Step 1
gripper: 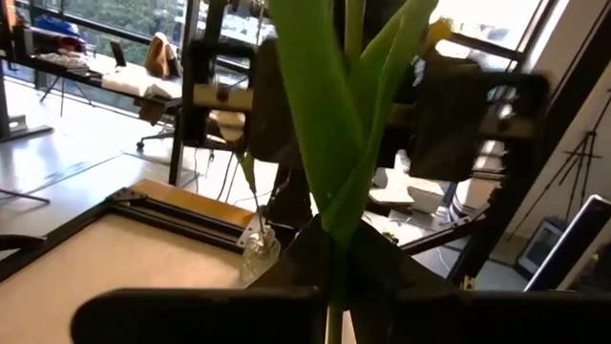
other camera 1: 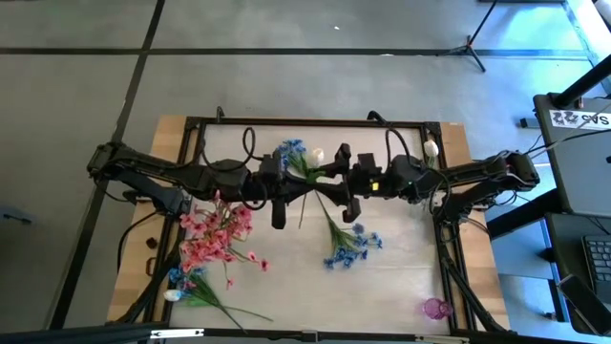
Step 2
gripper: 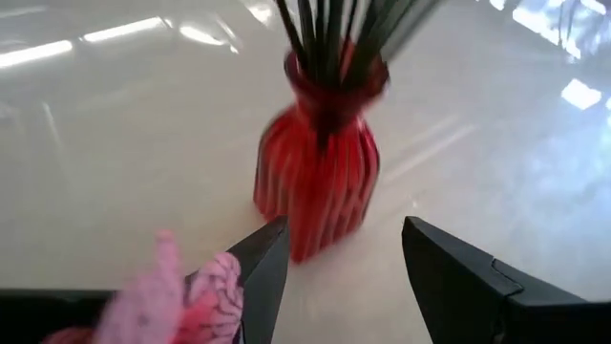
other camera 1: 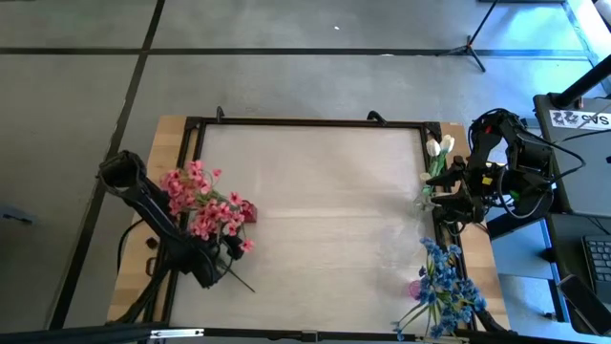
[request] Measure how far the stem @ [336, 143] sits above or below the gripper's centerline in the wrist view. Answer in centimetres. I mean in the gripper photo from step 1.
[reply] up by 3.4
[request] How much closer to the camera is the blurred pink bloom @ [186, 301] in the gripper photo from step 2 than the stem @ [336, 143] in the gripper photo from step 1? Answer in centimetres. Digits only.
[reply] 3.7
